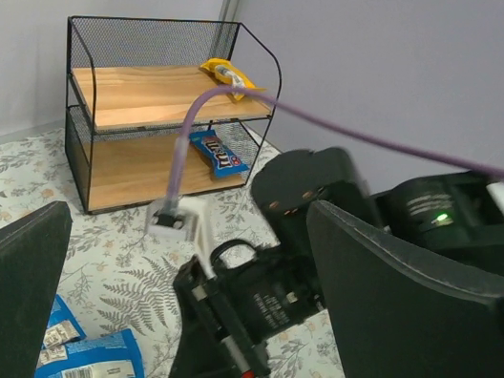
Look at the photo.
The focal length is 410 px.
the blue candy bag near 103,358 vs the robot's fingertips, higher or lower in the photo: lower
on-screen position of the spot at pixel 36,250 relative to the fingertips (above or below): below
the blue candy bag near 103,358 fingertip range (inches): 15.1
